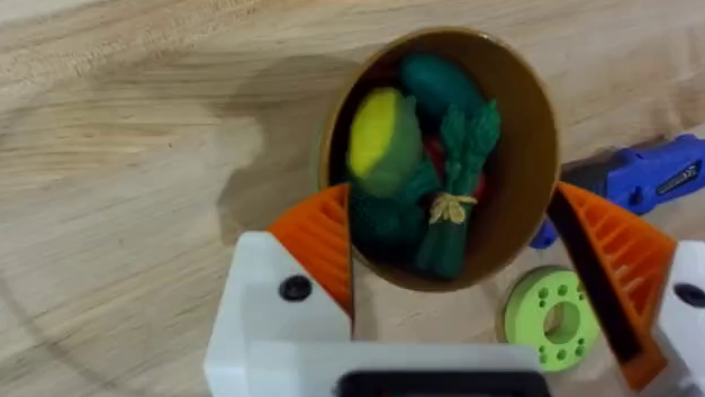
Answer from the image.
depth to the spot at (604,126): 337 millimeters
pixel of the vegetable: (454,235)
